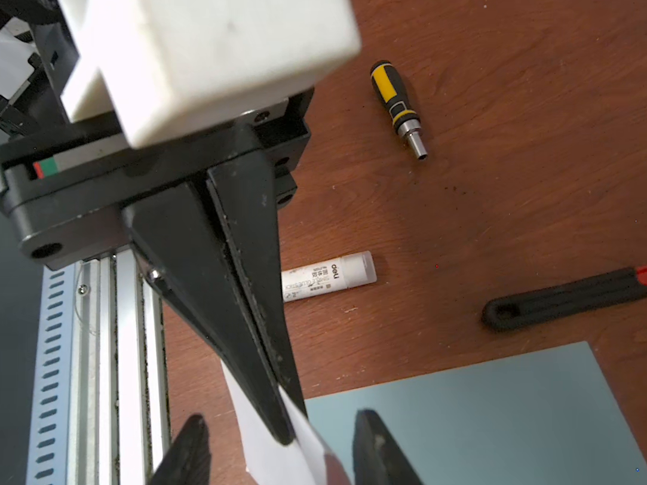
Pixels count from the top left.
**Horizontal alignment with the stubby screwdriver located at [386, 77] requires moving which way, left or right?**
The stubby screwdriver located at [386, 77]? right.

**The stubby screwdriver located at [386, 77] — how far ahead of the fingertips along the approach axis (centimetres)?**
Roughly 36.3 cm ahead of the tips.

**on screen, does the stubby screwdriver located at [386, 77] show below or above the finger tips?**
The stubby screwdriver located at [386, 77] appears above the finger tips in the shot.

